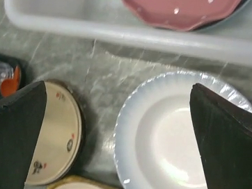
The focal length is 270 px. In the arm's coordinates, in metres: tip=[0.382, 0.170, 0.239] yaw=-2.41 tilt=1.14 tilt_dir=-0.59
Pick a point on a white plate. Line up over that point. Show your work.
White plate: at (176, 148)
Spot straight below the gripper: (209, 101)
Offset right in the picture ≈ -0.043 m
Offset up in the picture ≈ -0.058 m
Picture right, in the arm's axes = (cos(yaw), sin(yaw)) = (cos(-2.41), sin(-2.41)) = (-0.744, -0.668)
Picture up, in the arm's axes = (-sin(yaw), cos(yaw)) = (0.668, -0.744)
Move = offset right × picture right + offset up × picture up = -0.043 × (-0.744, -0.668) + (-0.058) × (0.668, -0.744) = (-0.007, 0.072) m
Target = tip + move = (0.382, 0.170) + (-0.007, 0.072) = (0.375, 0.242) m
Distance to move = √((-0.007)² + 0.072²) = 0.072 m
Lined up before the move (within 0.02 m)? 0.072 ≥ 0.02, so no
